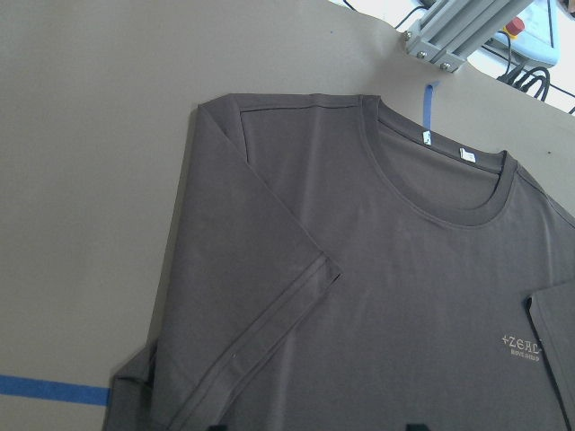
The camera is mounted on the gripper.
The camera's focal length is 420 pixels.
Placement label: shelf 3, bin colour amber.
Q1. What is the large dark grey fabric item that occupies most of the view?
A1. It is a shirt with a round neckline.

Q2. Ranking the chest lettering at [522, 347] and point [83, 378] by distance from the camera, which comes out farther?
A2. The chest lettering at [522, 347]

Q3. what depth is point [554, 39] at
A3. About 753 mm

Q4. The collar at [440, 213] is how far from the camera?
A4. About 409 mm

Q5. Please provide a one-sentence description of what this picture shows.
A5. A dark grey shirt with lettering on its chest lies partly folded on a pale work surface marked with blue strips, with metal equipment and cables at the upper right.

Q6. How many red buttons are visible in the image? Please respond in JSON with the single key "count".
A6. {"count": 1}

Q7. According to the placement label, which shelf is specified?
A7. Shelf 3

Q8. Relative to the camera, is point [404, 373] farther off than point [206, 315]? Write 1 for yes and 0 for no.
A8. 1

